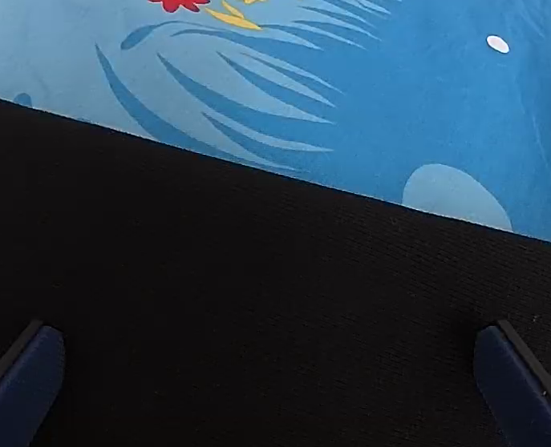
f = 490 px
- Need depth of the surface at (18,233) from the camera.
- Roughly 11.6 centimeters.
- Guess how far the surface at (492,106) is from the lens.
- Roughly 19.0 centimeters.
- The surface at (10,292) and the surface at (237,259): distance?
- Roughly 5.7 centimeters.
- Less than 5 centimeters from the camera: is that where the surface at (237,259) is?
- No.
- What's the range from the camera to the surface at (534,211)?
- Roughly 16.1 centimeters.
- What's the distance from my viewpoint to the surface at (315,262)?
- Roughly 11.8 centimeters.
